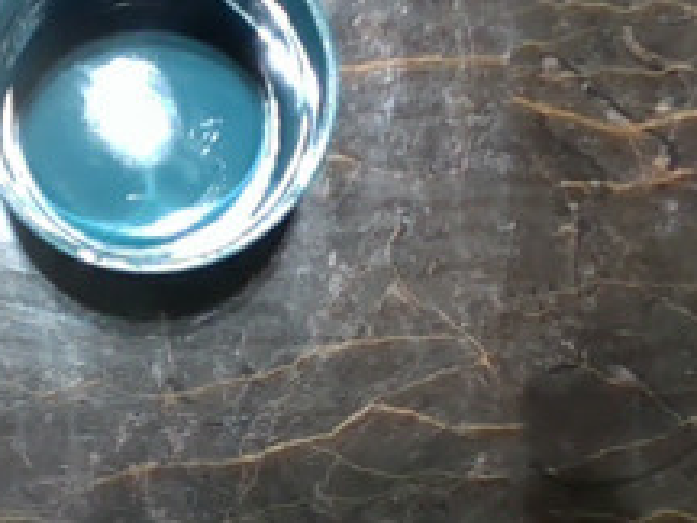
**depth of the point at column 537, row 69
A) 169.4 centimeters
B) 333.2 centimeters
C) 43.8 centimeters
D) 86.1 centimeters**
C

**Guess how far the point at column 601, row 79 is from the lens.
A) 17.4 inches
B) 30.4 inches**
A

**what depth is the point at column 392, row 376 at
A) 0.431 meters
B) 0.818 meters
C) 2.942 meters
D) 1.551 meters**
A

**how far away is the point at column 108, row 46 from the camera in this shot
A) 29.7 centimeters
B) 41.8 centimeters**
B

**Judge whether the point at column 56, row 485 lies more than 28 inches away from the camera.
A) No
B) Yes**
A

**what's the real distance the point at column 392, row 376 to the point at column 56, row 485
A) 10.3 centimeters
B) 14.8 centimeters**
A

